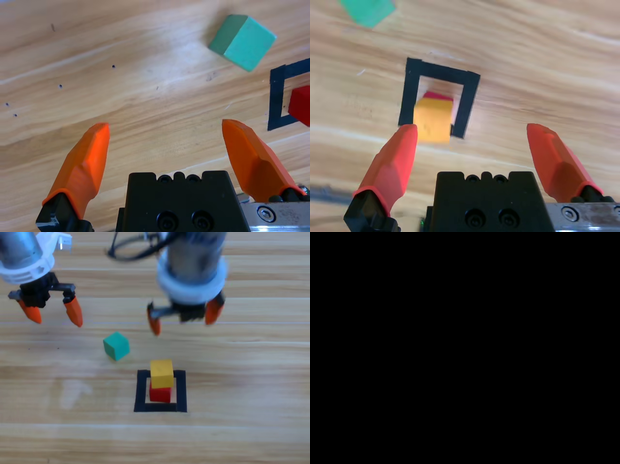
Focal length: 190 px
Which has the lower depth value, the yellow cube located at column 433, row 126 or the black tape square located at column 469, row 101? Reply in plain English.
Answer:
the yellow cube
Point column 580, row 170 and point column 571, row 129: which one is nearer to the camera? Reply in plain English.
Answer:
I'd say point column 580, row 170.
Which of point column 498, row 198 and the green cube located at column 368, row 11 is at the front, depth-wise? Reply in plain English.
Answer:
Point column 498, row 198 is closest.
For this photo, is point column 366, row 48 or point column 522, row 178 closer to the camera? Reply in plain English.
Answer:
Point column 522, row 178 is in front.
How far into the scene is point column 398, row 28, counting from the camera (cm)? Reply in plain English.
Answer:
About 24.1 cm.
